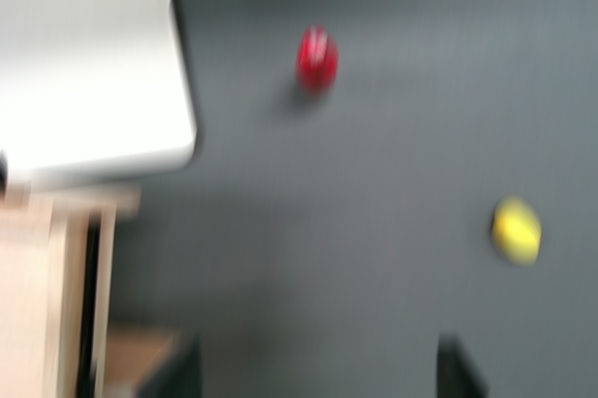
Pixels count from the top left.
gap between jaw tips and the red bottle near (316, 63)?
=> 357 millimetres
